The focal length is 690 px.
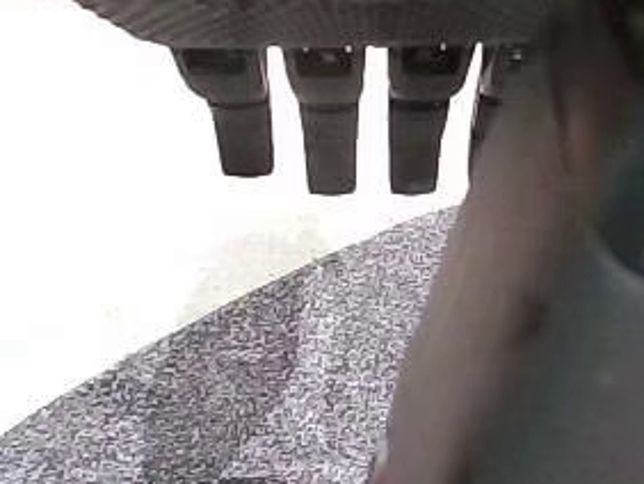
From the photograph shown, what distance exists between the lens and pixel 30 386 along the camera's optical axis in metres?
0.597

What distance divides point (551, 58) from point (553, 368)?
0.106 ft

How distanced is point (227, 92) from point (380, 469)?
0.241ft

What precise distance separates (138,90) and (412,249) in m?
0.308

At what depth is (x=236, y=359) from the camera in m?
0.617

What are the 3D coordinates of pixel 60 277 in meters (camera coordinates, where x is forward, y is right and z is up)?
(0.623, -0.229, -0.031)

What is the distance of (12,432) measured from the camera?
58.5cm

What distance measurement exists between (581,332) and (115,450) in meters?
0.582

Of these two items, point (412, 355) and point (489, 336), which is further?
point (412, 355)

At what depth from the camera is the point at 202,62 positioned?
4.73 inches

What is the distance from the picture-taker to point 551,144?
69mm

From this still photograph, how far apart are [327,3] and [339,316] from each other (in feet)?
1.865

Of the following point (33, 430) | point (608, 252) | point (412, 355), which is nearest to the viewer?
point (608, 252)

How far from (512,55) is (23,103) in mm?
636

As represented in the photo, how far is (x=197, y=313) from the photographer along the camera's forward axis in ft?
2.069

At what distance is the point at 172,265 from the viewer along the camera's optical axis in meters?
0.639

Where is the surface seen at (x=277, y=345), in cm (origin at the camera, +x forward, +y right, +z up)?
(62.4, -3.9, -9.3)

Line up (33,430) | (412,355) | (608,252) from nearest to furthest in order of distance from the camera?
(608,252) → (412,355) → (33,430)

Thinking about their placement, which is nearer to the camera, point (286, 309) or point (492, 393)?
point (492, 393)

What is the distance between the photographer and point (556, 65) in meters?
0.070

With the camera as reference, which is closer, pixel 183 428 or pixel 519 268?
pixel 519 268

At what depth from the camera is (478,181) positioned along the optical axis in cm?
8.4

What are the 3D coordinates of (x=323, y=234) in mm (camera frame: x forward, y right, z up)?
(667, 2, 7)
